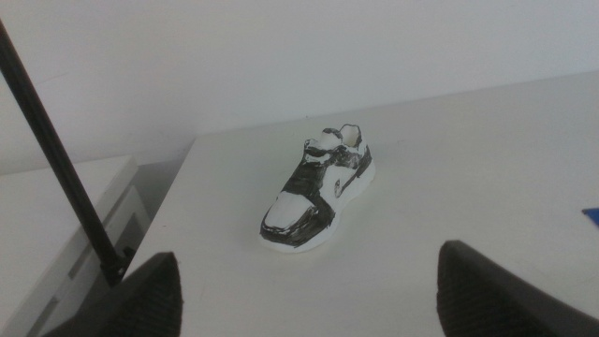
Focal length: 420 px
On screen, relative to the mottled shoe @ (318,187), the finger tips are lower.
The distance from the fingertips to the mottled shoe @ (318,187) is 26.0 centimeters.
